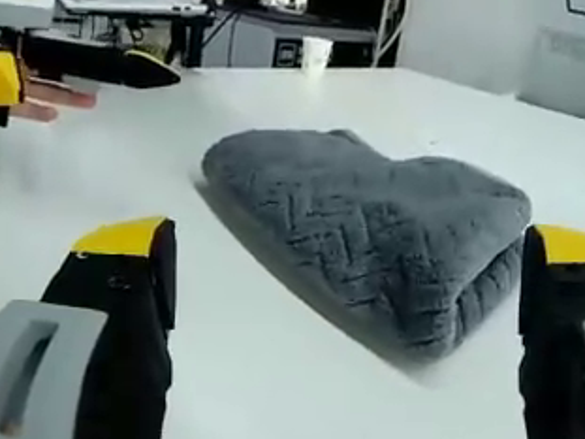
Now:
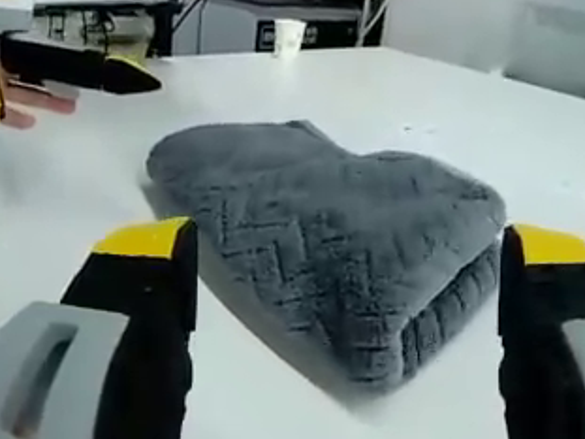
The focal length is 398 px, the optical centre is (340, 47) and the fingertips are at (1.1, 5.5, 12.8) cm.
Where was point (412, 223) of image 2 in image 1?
[457, 213]
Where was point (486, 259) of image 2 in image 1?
[515, 250]
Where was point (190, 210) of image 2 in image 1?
[254, 202]
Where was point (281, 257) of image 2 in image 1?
[347, 240]
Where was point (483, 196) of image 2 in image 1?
[512, 195]
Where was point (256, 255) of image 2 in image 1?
[324, 239]
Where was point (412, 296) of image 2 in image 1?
[466, 267]
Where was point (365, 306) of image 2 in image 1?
[428, 275]
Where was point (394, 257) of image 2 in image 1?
[447, 236]
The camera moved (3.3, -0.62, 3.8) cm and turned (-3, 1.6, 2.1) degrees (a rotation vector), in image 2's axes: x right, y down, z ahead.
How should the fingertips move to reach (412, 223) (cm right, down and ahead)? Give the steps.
In image 1: (457, 213)
Lens distortion: large, but it mostly cancels out here
Without the rotation = (457, 213) rotated by (3, -1.6, -2.1) degrees = (448, 184)
Shift in y = 184 - 223 = -39 px
Pixels from centre = 184 - 47 = 137 px
Depth = (focal length * move down - pixels from centre * move ahead) / shift = (398 * (-0.62) - 137 * 3.8) / (-39) = (-246.76 - 520.6) / (-39) = -767.36 / (-39) = 19.7 cm
Right of the camera ≈ 3.9 cm
Down from the camera ≈ 9.4 cm
From the fingertips = (right, down, depth) - fingertips = (3.9, 9.4, 19.7) - (1.1, 5.5, 12.8) = (2.8, 3.9, 6.9) cm
Between the fingers? no
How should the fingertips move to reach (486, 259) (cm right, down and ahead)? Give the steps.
In image 1: (515, 250)
Lens distortion: too large to triangulate
Depth by eye ≈ 22.2 cm
Right of the camera ≈ 9.6 cm
Down from the camera ≈ 13.9 cm
From the fingertips = (right, down, depth) - fingertips = (9.6, 13.9, 22.2) - (1.1, 5.5, 12.8) = (8.5, 8.4, 9.4) cm
Between the fingers? no
